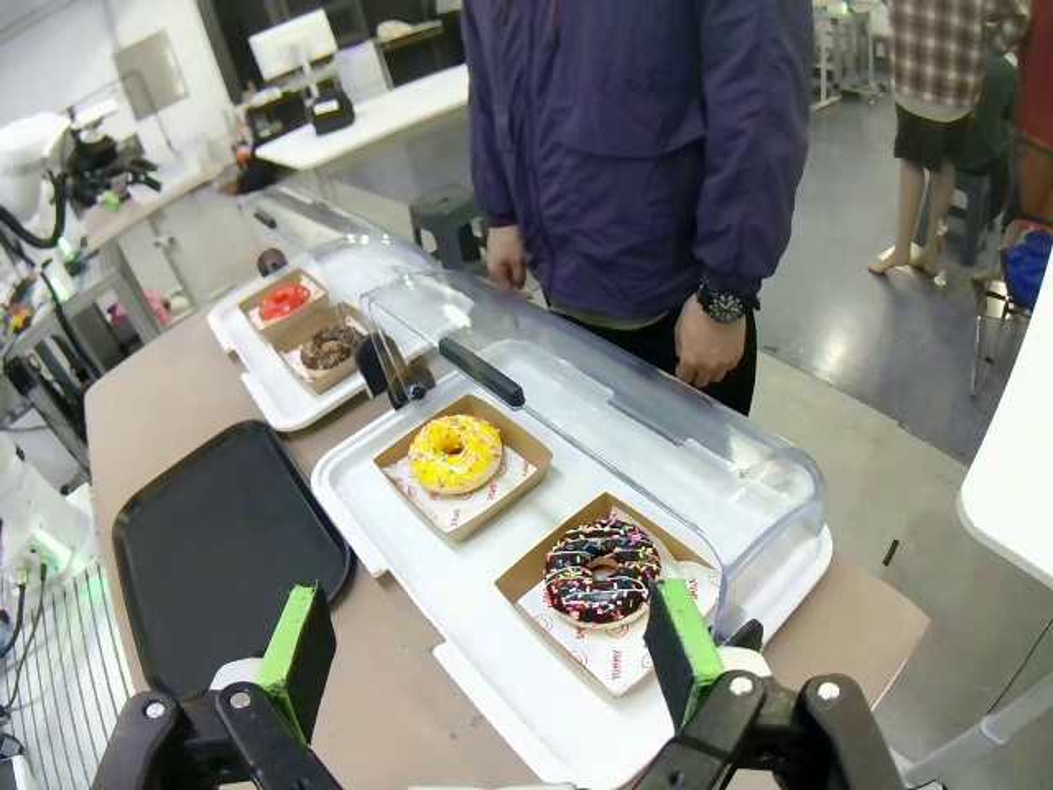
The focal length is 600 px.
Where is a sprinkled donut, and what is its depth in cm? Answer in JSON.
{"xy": [583, 596], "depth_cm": 44.6}
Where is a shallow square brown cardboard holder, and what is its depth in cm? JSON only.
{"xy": [514, 435], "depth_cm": 60.9}
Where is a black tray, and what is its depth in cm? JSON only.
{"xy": [214, 542], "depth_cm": 60.5}
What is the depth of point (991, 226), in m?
2.00
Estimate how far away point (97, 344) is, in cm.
223.1
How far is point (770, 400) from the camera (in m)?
1.73
